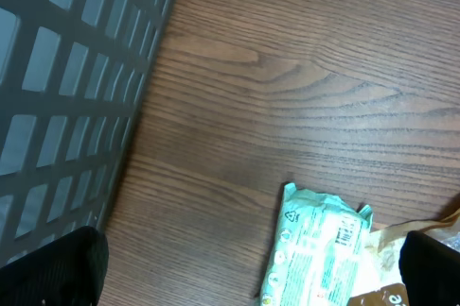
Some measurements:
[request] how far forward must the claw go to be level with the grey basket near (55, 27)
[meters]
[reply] 0.066 m
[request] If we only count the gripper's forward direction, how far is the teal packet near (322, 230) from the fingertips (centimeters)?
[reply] 12.6 cm
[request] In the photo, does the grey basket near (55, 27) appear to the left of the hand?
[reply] yes
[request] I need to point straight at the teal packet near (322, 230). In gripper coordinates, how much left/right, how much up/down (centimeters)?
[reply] 6.2 cm to the right; 11.2 cm down
